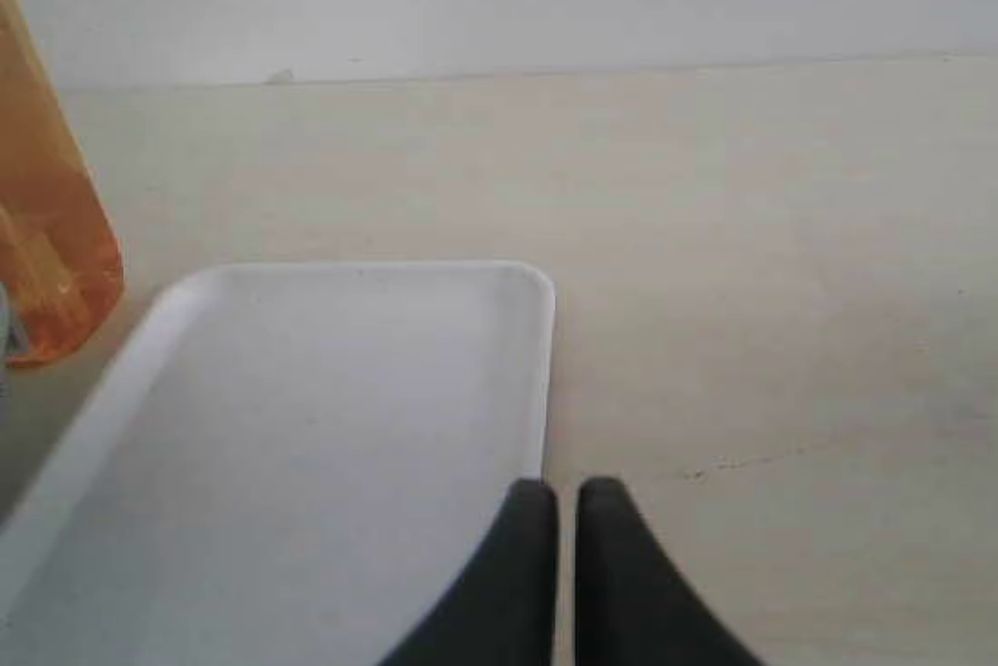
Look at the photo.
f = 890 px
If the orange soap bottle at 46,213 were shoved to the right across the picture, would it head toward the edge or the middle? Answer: the middle
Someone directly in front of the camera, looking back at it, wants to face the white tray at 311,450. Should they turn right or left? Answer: right
